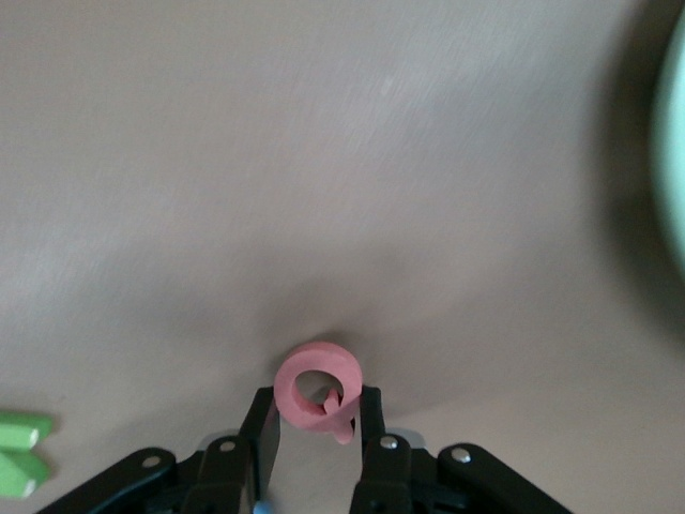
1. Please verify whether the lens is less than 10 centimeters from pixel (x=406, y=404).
No
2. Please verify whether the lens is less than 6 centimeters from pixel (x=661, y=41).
No
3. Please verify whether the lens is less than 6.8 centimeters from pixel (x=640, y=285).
No
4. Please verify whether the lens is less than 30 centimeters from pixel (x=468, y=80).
Yes
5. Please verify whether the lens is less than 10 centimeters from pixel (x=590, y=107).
No
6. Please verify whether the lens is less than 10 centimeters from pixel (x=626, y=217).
No
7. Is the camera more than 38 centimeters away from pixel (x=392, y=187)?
No
